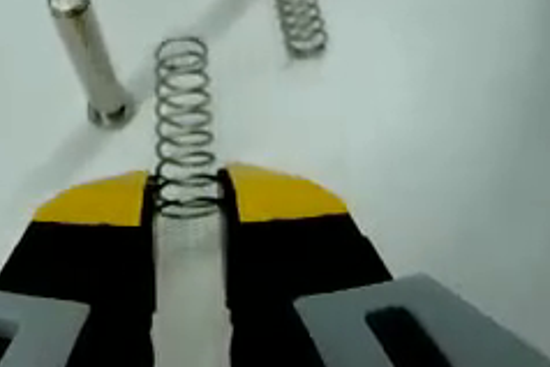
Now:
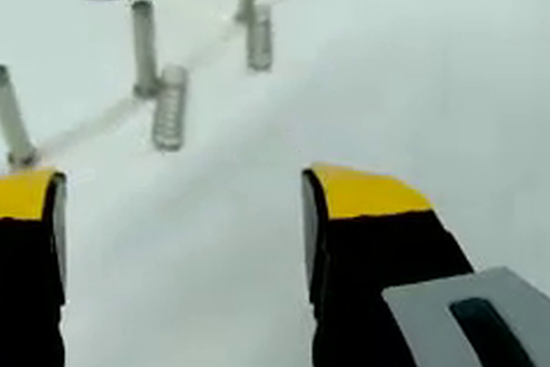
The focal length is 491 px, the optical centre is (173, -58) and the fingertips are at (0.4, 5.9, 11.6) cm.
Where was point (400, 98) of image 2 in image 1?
out of view
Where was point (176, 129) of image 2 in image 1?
[315, 25]
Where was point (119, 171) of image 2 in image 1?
[257, 98]
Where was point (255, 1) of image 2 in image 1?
out of view
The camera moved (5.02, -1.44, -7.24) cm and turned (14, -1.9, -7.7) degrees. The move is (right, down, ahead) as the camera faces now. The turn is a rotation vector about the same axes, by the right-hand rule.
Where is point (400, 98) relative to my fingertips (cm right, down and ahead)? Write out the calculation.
In image 1: out of view, so can't triangulate
Estimated depth ≈ 25.3 cm
Right of the camera ≈ 13.2 cm
Down from the camera ≈ 9.0 cm
From the fingertips = (right, down, depth) - fingertips = (13.2, 9.0, 25.3) - (0.4, 5.9, 11.6) = (12.8, 3.1, 13.7) cm
Would closing now pinch that exact spot? no
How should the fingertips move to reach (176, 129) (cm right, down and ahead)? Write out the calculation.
In image 1: (315, 25)
Lens distortion: small
Without the rotation = (315, 25) rotated by (-14, 1.9, 7.7) degrees = (323, 180)
Shift in x = 323 - 176 = 147 px
Pixels from centre = 323 - 173 = 150 px
Depth = (focal length × move right - pixels from centre × move ahead) / shift = (491 × 5.02 - 150 × (-7.24)) / 147 = (2464.82 - (-1086)) / 147 = 3550.82 / 147 = 24.2 cm
Right of the camera ≈ 0.2 cm
Down from the camera ≈ 9.7 cm
From the fingertips = (right, down, depth) - fingertips = (0.2, 9.7, 24.2) - (0.4, 5.9, 11.6) = (-0.2, 3.8, 12.6) cm
Would closing now pinch that exact spot? no
